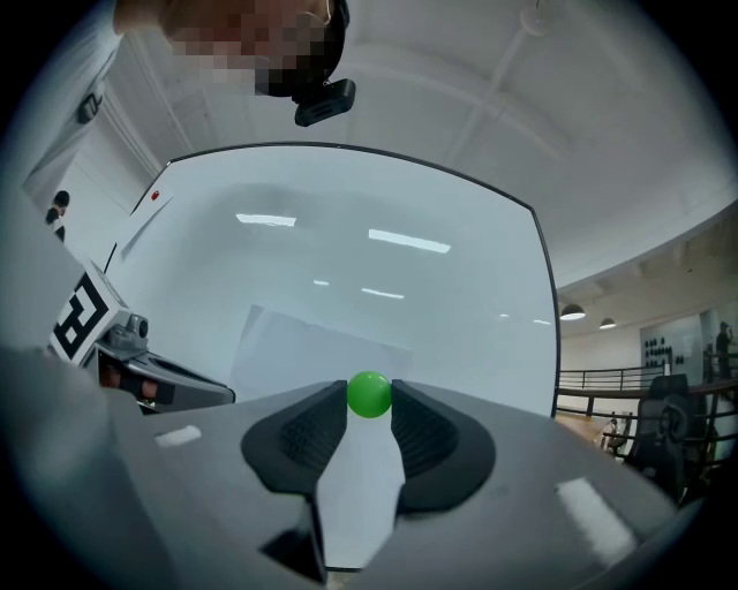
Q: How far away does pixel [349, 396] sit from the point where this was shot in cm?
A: approximately 11 cm
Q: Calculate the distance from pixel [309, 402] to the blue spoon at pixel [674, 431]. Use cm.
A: blue spoon not found
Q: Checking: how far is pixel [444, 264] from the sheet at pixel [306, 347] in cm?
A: approximately 23 cm
